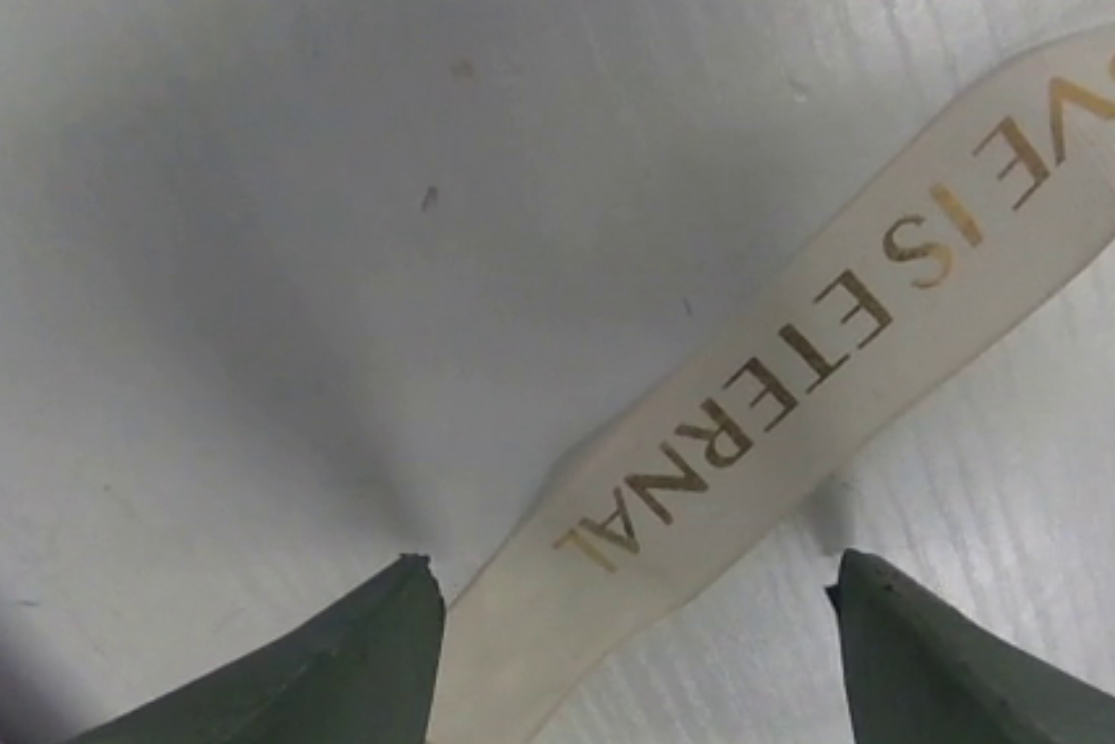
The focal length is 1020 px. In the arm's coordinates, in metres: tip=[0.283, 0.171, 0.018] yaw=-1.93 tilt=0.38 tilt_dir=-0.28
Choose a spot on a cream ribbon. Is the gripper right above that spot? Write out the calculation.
Cream ribbon: at (1066, 142)
Where the gripper would land: (639, 558)
Error right in the picture ≈ 0.051 m
Error up in the picture ≈ 0.062 m
Picture right, in the arm's axes = (cos(yaw), sin(yaw)) = (cos(-1.93), sin(-1.93)) = (-0.352, -0.936)
Picture up, in the arm's axes = (-sin(yaw), cos(yaw)) = (0.936, -0.352)
Move = error right · picture right + error up · picture up = 0.051 · (-0.352, -0.936) + 0.062 · (0.936, -0.352) = (0.040, -0.070) m
New position = tip + move = (0.283, 0.171) + (0.040, -0.070) = (0.323, 0.101) m
Distance to move = √(0.040² + (-0.070)²) = 0.081 m
Lined up (within 0.02 m)? 0.081 ≥ 0.02, so no
